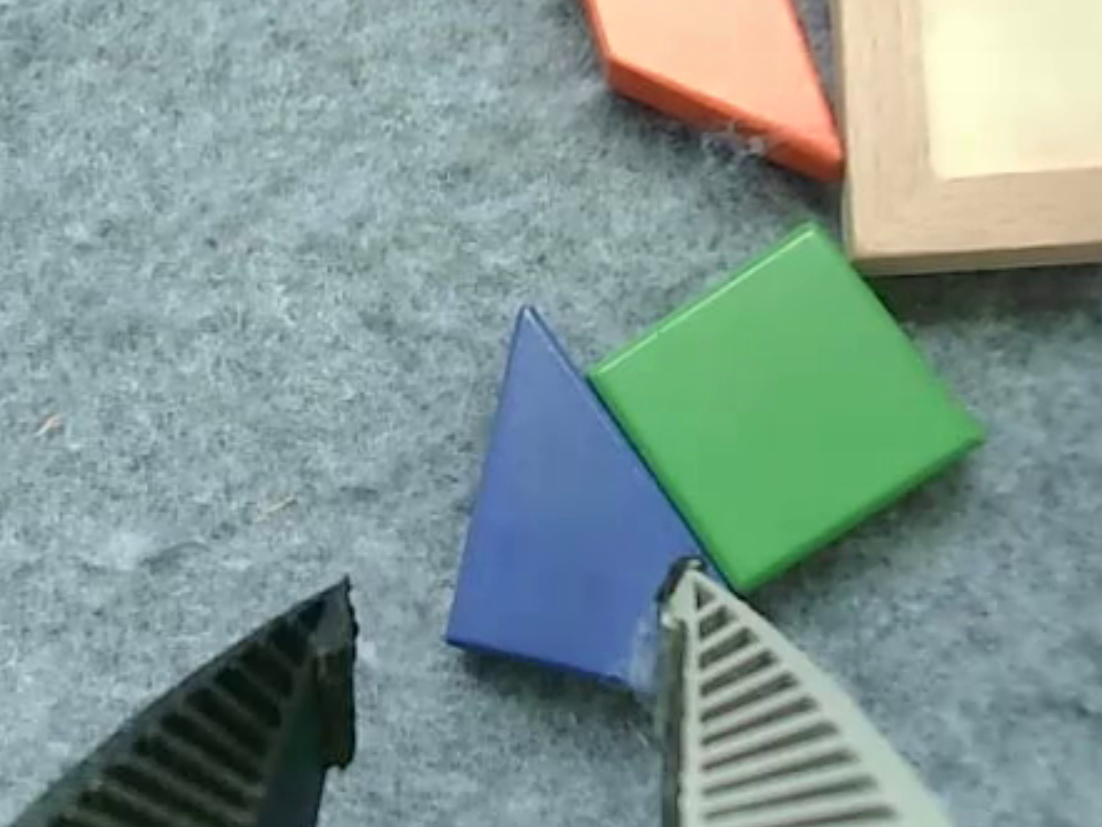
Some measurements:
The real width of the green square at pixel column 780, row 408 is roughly three centimetres.
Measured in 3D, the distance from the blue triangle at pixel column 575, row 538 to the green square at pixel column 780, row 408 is three centimetres.
